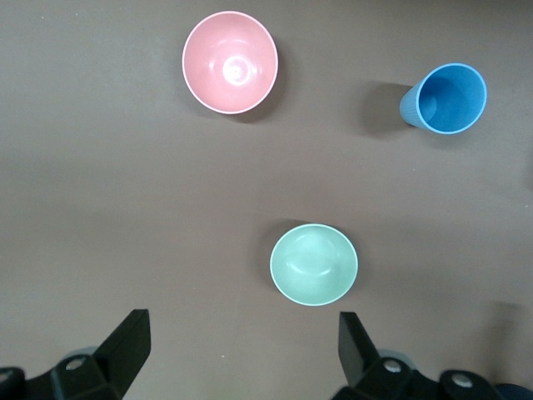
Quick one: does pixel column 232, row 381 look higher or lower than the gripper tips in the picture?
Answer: Lower
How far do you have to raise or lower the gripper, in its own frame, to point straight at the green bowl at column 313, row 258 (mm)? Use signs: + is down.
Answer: 82
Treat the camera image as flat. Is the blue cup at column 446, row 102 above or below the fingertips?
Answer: Above
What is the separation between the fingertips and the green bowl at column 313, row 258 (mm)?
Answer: 395
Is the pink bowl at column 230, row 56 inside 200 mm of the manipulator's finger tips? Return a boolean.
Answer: False
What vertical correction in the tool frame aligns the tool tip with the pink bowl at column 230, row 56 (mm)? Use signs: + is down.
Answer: -241
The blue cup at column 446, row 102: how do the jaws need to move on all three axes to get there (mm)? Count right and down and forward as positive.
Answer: 270, -167, 315
